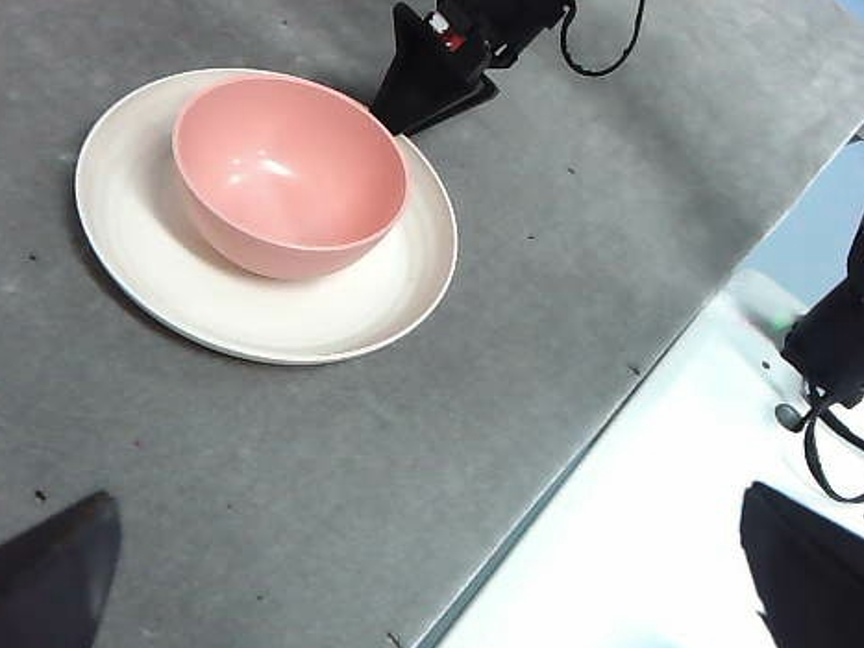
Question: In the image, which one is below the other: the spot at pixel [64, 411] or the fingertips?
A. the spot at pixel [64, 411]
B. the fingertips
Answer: B.

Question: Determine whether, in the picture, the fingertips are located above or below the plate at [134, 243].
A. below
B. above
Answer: A.

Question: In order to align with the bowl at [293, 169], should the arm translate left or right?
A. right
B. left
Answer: B.

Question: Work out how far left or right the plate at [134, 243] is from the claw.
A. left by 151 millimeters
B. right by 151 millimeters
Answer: A.

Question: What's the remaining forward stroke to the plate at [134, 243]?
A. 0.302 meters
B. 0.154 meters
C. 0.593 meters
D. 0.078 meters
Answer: A.

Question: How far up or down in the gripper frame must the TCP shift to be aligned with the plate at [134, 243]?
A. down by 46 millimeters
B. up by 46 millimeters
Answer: A.

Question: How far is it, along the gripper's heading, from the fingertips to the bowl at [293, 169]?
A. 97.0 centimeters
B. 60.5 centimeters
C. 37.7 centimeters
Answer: C.

